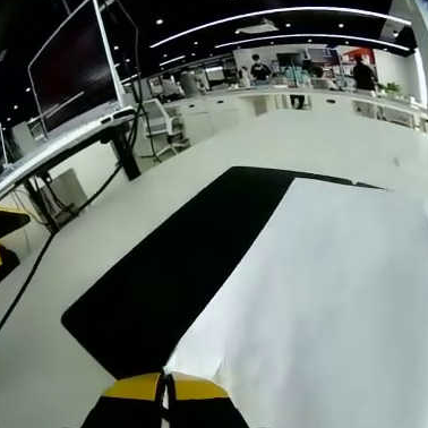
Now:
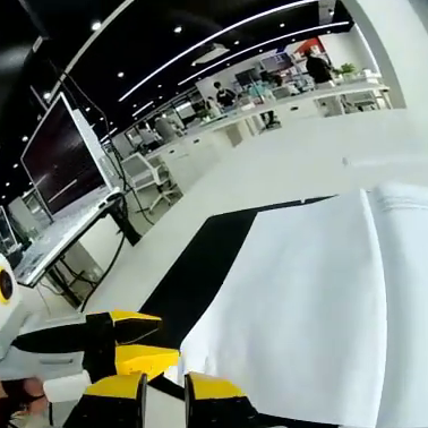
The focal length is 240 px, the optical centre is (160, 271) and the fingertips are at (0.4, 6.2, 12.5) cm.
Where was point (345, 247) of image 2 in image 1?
[413, 255]
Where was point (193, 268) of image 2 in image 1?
[206, 218]
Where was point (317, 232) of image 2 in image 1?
[374, 224]
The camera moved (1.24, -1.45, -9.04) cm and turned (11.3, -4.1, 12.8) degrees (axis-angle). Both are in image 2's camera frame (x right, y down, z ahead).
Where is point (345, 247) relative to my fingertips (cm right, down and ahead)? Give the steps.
Match in image 1: (413, 255)
Lens distortion: too large to triangulate
Estimated depth: about 19.1 cm
Right of the camera: about 19.0 cm
Down from the camera: about -2.5 cm
Offset = (right, down, depth) - fingertips = (19.0, -2.5, 19.1) - (0.4, 6.2, 12.5) = (18.6, -8.7, 6.6) cm
Between the fingers? no
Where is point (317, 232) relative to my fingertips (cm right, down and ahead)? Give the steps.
Match in image 1: (374, 224)
Lens distortion: too large to triangulate
Estimated depth: about 23.8 cm
Right of the camera: about 18.6 cm
Down from the camera: about -4.6 cm
Offset = (right, down, depth) - fingertips = (18.6, -4.6, 23.8) - (0.4, 6.2, 12.5) = (18.2, -10.8, 11.3) cm
Between the fingers? no
